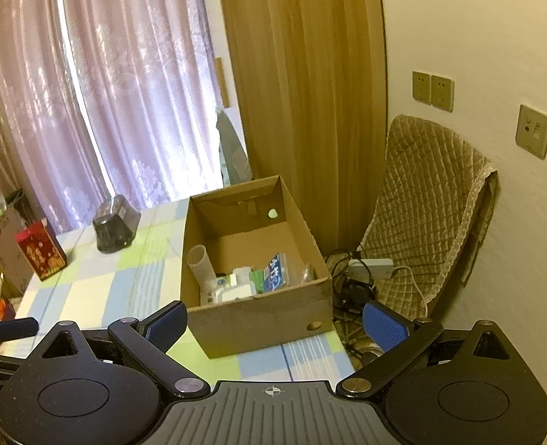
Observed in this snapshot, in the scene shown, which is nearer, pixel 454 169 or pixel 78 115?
pixel 454 169

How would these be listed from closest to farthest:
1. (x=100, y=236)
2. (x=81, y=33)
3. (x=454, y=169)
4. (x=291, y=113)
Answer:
(x=454, y=169), (x=100, y=236), (x=291, y=113), (x=81, y=33)

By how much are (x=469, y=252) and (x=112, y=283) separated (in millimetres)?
931

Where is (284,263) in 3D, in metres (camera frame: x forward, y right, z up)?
(0.449, 0.018, -0.064)

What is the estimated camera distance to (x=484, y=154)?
0.534 meters

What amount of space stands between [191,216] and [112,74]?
129.7cm

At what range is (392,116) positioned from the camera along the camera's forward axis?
0.876 meters

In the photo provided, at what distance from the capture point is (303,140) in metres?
0.888

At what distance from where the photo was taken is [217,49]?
1089mm

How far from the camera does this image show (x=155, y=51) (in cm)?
126.6

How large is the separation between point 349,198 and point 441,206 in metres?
0.444

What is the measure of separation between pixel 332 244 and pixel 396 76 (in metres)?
0.706

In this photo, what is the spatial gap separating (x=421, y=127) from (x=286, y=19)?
0.485 meters

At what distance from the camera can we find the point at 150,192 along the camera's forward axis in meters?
1.700

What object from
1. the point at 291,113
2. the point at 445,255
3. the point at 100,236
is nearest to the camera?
the point at 445,255

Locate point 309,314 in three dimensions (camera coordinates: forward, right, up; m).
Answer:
(0.401, 0.053, -0.134)

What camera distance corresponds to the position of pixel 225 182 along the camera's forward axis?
2.401ft

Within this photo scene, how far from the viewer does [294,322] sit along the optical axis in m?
0.405

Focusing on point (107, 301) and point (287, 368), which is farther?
point (107, 301)

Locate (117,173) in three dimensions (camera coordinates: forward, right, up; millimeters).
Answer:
(1576, -971, 312)

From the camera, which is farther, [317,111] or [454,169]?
[317,111]

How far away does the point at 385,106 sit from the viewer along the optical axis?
2.890 ft

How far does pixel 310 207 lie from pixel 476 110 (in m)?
0.665
